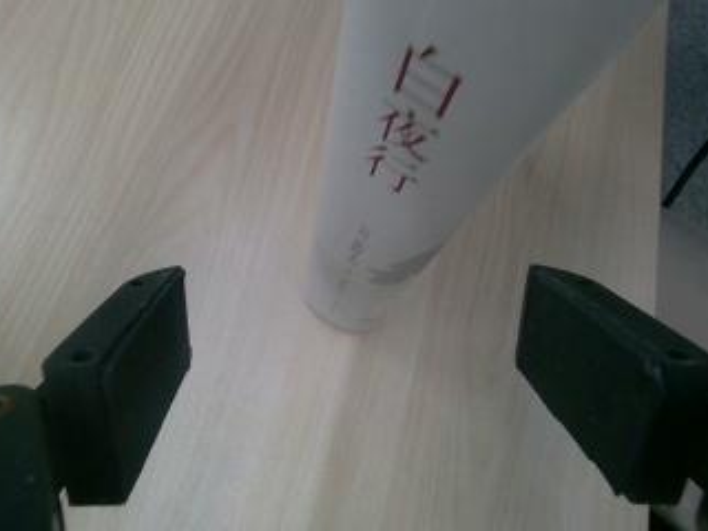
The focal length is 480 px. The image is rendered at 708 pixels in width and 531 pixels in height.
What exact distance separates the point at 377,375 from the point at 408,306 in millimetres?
38

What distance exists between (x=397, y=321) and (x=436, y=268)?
0.036m

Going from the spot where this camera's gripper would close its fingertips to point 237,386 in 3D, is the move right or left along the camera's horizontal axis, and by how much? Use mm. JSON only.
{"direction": "left", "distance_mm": 55}

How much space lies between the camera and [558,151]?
0.931 feet

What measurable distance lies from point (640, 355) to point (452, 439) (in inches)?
6.48

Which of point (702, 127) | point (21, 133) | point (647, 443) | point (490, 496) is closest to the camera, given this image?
point (647, 443)

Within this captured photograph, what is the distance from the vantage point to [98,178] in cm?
25.8

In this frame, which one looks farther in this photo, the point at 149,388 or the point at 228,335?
the point at 228,335

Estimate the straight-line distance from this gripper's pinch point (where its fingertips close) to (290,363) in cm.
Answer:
12.7

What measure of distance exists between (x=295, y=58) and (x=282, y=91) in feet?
0.089

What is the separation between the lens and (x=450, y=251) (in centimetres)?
25.7

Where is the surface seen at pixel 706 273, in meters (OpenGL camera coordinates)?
(0.221, -0.005, -0.324)

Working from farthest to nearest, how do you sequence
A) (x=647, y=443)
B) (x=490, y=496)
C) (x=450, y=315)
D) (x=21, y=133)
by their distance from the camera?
(x=21, y=133)
(x=450, y=315)
(x=490, y=496)
(x=647, y=443)

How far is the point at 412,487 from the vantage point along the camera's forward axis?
0.701 feet

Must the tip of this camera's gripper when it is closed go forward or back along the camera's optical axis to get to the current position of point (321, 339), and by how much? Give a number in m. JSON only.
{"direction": "forward", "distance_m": 0.121}

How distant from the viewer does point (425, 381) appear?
0.757 ft

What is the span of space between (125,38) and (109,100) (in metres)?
0.050

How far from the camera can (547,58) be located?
8.5cm

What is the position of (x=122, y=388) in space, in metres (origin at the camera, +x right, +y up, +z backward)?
(-0.035, -0.018, -0.069)

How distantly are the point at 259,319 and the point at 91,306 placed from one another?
0.285 feet

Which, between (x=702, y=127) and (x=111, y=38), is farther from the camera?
(x=702, y=127)

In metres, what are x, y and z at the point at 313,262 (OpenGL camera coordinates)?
(-0.017, 0.001, -0.199)

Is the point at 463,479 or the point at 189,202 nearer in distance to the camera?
the point at 463,479

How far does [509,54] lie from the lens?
0.276 feet

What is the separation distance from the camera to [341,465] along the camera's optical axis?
21.4 cm

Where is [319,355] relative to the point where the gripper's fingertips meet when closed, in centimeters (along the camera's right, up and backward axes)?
(-1.6, -3.7, -11.8)

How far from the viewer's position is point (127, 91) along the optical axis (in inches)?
11.04
